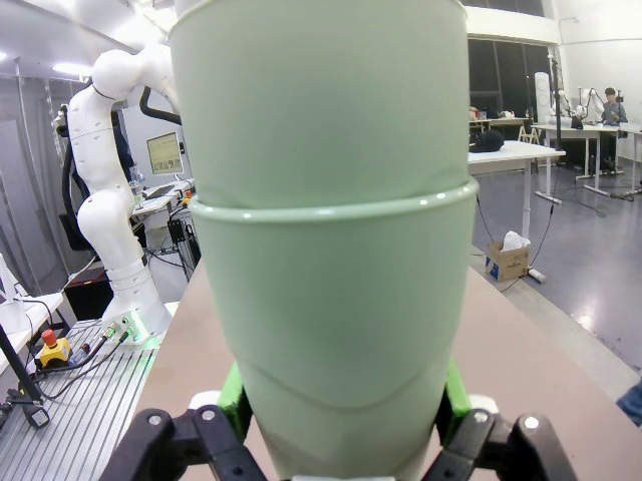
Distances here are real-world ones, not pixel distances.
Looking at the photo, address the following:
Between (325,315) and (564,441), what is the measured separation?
381 mm

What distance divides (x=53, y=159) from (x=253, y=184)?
5.430 m

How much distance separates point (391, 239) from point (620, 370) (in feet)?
6.389

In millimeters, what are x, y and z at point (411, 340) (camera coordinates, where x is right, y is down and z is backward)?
(21, 20, -78)

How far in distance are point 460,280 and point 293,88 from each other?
0.058 meters

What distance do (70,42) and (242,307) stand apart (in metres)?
4.796

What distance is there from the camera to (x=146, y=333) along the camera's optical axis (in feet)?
2.789

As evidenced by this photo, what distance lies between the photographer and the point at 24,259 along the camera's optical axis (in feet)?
10.130

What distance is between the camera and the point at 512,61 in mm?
5196

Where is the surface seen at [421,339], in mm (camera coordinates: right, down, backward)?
(23, 20, -80)

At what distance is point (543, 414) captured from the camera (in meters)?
0.324

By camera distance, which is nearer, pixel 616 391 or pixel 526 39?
pixel 616 391

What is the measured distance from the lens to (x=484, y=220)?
326.5 centimetres

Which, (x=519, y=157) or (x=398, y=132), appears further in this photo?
(x=519, y=157)

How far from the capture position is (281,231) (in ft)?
0.218

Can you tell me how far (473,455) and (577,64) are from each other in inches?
266.58

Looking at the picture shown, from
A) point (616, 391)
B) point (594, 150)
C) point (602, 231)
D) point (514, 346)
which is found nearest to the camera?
point (514, 346)

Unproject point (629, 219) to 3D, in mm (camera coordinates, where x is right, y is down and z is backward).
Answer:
(3130, -350, -2672)

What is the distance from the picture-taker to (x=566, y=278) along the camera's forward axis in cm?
206.4

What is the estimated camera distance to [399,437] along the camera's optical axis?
92 mm

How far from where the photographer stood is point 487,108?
5644 mm

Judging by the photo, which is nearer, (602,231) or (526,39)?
(602,231)

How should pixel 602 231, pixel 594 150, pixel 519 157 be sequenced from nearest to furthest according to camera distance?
pixel 519 157, pixel 602 231, pixel 594 150
